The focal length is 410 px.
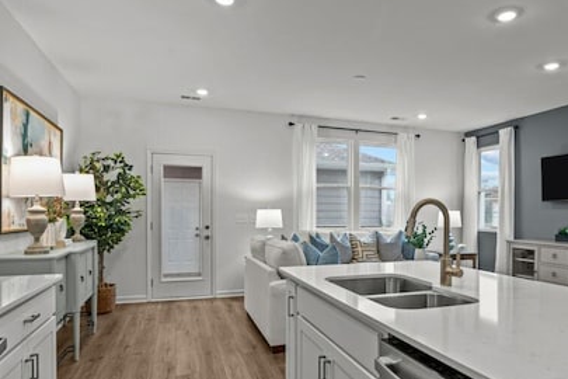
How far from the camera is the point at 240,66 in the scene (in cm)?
429

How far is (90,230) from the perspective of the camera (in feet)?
16.0

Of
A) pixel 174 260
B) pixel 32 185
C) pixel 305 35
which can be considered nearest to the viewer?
pixel 32 185

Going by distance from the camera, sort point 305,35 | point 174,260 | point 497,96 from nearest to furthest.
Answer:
1. point 305,35
2. point 497,96
3. point 174,260

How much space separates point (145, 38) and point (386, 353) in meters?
3.39

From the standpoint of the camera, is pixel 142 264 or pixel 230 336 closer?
pixel 230 336

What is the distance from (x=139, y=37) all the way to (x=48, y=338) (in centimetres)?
253

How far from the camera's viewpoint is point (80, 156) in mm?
5589

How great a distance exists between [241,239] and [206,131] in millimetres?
1590

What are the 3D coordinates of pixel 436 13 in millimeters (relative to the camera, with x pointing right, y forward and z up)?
(1120, 2986, 1274)

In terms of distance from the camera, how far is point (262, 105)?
5839mm

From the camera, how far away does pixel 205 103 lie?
19.0ft

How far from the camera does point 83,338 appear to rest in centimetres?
409

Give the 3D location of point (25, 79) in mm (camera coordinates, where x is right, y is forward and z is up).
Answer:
(-2049, 3718, 872)

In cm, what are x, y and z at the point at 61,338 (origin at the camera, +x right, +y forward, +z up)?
(-198, 395, -136)

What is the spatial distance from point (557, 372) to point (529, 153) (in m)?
5.97

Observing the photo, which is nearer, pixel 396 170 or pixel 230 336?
pixel 230 336

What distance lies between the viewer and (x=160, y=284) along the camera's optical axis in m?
5.73

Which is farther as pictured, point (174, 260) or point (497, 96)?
point (174, 260)

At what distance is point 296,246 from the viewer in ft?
11.9

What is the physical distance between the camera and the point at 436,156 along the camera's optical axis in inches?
277

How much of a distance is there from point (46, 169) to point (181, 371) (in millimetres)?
1712

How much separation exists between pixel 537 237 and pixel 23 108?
20.1ft
